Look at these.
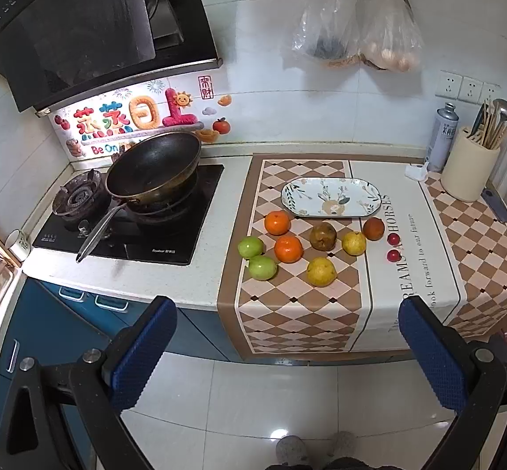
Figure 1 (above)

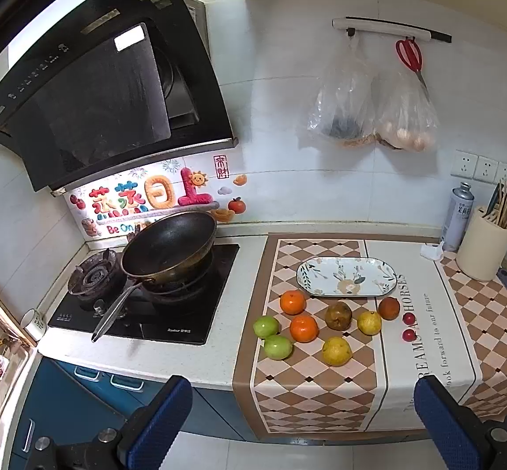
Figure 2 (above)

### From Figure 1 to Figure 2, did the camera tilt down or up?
up

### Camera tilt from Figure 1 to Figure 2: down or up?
up

